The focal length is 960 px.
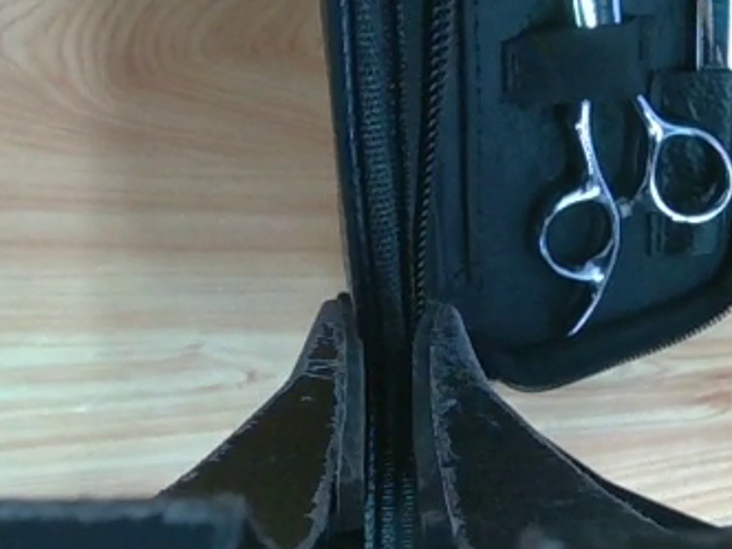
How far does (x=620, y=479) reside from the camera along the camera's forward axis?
1.044ft

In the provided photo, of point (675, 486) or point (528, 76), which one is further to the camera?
point (675, 486)

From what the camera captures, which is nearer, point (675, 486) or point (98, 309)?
point (98, 309)

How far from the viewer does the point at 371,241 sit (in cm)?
13.9

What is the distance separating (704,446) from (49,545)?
319 millimetres

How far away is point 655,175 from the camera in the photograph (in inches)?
9.76

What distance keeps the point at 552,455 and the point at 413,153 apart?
6.2 cm

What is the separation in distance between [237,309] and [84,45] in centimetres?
7.6

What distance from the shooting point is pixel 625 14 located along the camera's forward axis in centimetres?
22.6

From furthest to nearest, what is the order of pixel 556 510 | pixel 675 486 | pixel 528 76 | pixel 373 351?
pixel 675 486 → pixel 528 76 → pixel 373 351 → pixel 556 510

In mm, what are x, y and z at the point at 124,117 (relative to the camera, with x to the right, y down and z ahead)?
(-53, -35, 210)

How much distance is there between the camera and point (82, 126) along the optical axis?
0.21 meters

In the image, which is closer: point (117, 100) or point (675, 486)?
point (117, 100)

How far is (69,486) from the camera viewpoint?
0.25m

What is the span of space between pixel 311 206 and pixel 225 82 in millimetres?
38

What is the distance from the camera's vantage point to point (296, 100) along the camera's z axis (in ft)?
0.72

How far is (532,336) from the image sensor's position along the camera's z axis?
0.855ft

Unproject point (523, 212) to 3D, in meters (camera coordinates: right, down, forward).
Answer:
(0.040, -0.016, 0.242)

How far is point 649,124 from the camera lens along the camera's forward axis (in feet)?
0.78

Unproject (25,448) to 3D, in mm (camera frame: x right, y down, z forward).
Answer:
(-84, 43, 243)

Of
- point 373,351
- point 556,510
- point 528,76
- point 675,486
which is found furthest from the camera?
point 675,486

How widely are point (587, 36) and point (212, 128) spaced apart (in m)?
0.09

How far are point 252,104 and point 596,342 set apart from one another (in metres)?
0.12
